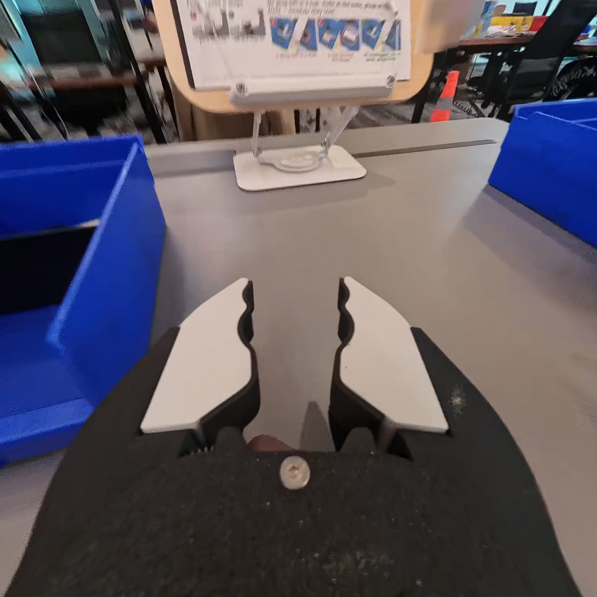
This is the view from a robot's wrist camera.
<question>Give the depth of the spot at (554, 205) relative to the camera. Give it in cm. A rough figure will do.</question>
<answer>The spot at (554, 205) sits 33 centimetres from the camera.</answer>
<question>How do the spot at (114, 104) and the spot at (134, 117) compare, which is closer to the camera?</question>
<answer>The nearer to the camera, of the spot at (114, 104) and the spot at (134, 117), is the spot at (114, 104).</answer>
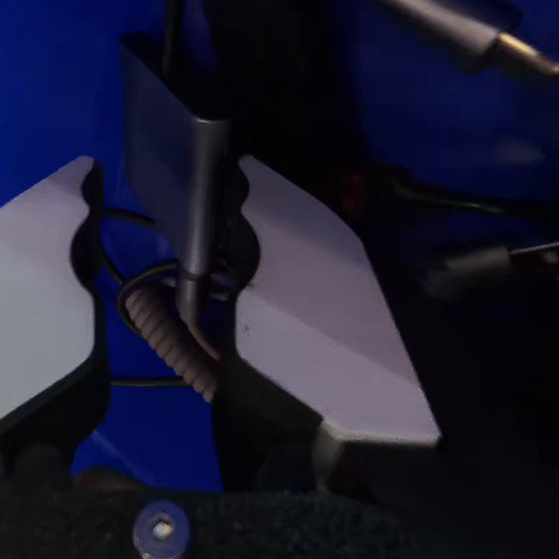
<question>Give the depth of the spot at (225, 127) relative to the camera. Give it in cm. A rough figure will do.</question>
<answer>The spot at (225, 127) sits 11 centimetres from the camera.</answer>
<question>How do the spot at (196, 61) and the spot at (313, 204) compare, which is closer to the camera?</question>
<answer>The nearer to the camera, of the spot at (196, 61) and the spot at (313, 204), is the spot at (313, 204).</answer>
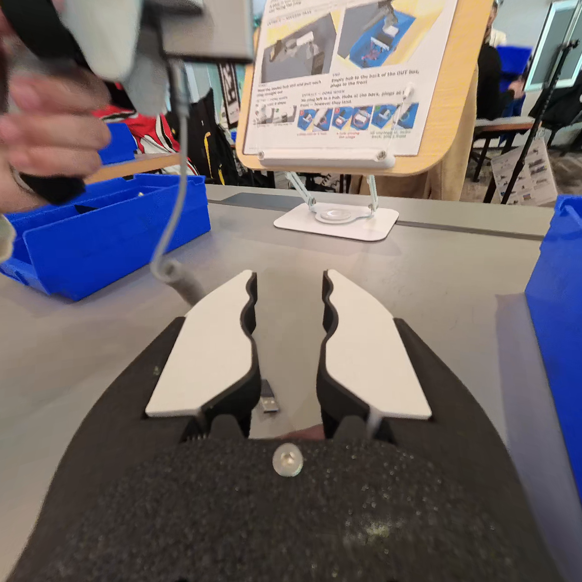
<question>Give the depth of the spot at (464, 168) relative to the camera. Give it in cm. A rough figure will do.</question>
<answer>The spot at (464, 168) sits 125 centimetres from the camera.</answer>
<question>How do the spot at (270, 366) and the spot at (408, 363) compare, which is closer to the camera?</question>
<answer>The nearer to the camera, of the spot at (270, 366) and the spot at (408, 363), is the spot at (408, 363).</answer>
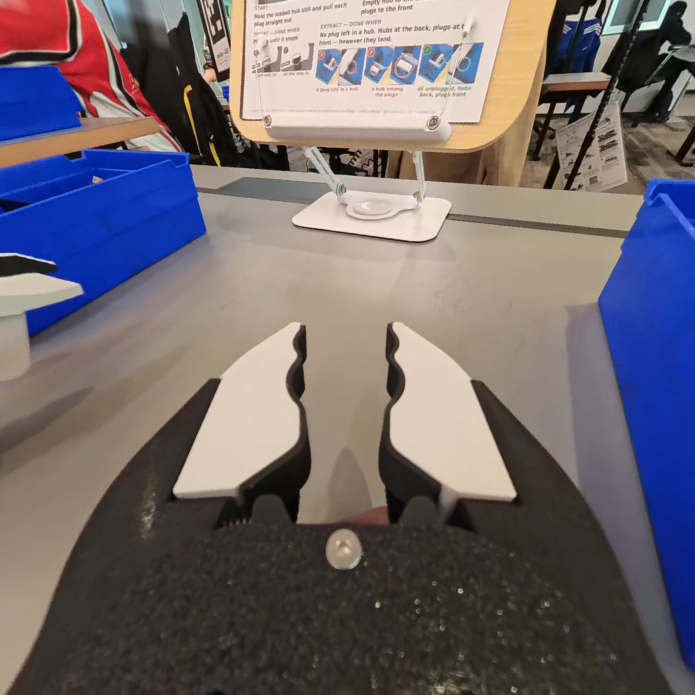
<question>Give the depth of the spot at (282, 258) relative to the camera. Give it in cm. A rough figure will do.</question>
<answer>The spot at (282, 258) sits 38 centimetres from the camera.</answer>
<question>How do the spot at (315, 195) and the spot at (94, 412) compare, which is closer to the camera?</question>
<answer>The nearer to the camera, of the spot at (315, 195) and the spot at (94, 412), is the spot at (94, 412).</answer>
